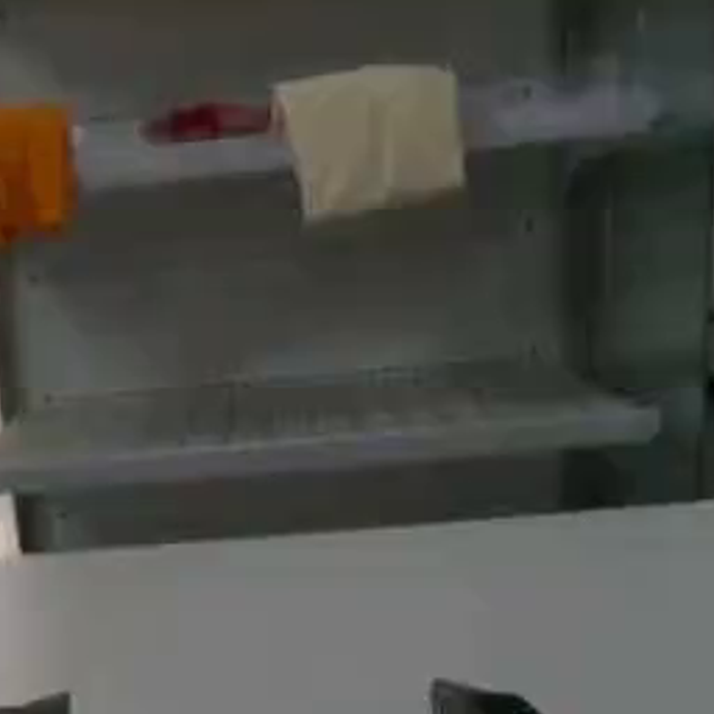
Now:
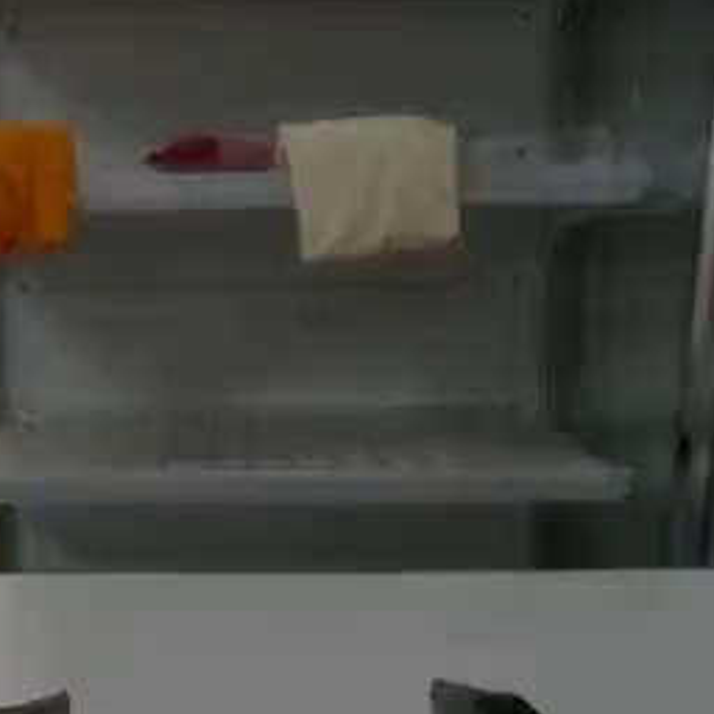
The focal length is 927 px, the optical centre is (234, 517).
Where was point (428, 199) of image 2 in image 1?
[431, 148]
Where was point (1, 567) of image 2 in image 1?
[26, 548]
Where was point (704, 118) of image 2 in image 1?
[712, 38]
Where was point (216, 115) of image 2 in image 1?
[210, 82]
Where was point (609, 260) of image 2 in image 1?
[623, 197]
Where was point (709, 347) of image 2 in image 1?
out of view
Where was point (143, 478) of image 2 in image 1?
[162, 455]
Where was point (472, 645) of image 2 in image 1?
[499, 597]
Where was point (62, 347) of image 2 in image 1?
[73, 330]
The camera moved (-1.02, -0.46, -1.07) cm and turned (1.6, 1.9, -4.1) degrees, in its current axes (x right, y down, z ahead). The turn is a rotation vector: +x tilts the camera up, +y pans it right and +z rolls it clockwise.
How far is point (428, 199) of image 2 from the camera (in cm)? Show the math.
Match in image 1: (431, 148)
Lens distortion: small
With the camera's turn undone = (431, 148) rotated by (-1.6, -1.9, 4.1) degrees = (422, 194)
Parallax in x = 422 - 428 = -6 px, too small to triangulate
Depth by eye ~ 108.6 cm
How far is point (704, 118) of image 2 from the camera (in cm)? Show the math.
Match in image 1: (712, 38)
Lens distortion: too large to triangulate
Depth by eye ~ 97.2 cm
